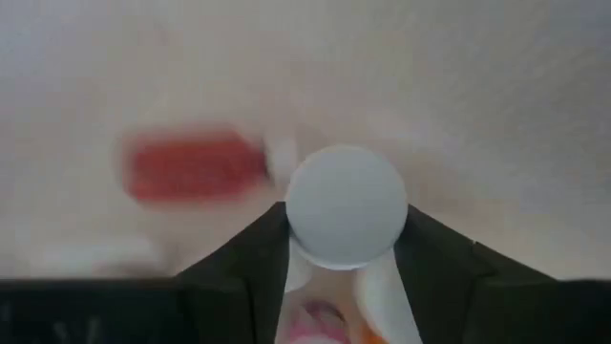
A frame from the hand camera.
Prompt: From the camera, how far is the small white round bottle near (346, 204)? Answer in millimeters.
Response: Depth: 91 mm.

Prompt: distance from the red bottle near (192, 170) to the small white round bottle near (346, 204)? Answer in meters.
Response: ~0.148 m

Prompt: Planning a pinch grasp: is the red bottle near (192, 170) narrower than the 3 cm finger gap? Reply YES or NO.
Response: NO

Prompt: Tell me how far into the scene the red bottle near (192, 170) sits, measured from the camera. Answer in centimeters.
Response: Maybe 20.9 cm.

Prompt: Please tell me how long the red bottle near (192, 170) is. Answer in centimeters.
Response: Maybe 10.0 cm.

